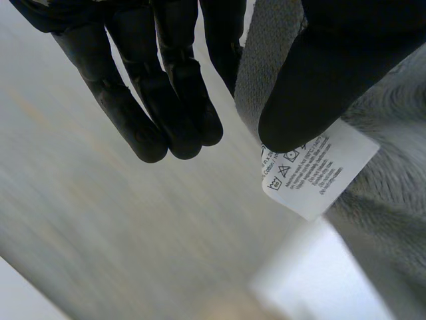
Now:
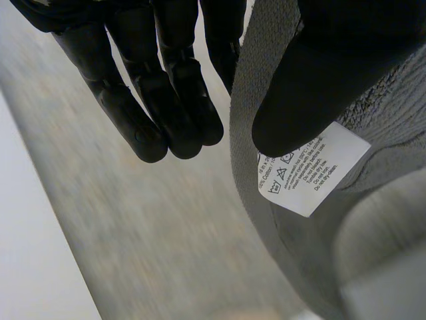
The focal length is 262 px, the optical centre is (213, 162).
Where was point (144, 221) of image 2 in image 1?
[100, 236]
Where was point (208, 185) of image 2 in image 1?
[150, 185]
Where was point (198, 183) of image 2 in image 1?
[141, 186]
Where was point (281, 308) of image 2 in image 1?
[242, 266]
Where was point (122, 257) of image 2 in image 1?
[91, 274]
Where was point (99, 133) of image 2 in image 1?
[23, 166]
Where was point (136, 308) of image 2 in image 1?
[119, 311]
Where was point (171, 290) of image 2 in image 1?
[145, 285]
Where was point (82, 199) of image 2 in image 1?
[31, 236]
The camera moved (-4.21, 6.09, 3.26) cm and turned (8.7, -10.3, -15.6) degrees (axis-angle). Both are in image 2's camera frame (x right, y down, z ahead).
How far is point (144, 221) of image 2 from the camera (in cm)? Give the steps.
Same point in image 1: (100, 236)
Lens distortion: small
Without the rotation = (100, 236) rotated by (-8.7, 10.3, 15.6) degrees = (128, 247)
Disparity in y = 247 - 221 = 26 px
Pixels from centre = 247 - 162 = 85 px
Depth = (focal length * move down - pixels from centre * move ahead) / disparity = (262 * 6.09 - 85 * 3.26) / 26 = (1595.58 - 277.1) / 26 = 1318.48 / 26 = 50.7 cm
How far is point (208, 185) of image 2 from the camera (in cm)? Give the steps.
Same point in image 1: (150, 185)
Lens distortion: small
Without the rotation = (150, 185) rotated by (-8.7, 10.3, 15.6) degrees = (188, 213)
Disparity in y = 213 - 185 = 28 px
Pixels from centre = 213 - 162 = 51 px
Depth = (focal length * move down - pixels from centre * move ahead) / disparity = (262 * 6.09 - 51 * 3.26) / 28 = (1595.58 - 166.26) / 28 = 1429.32 / 28 = 51.0 cm
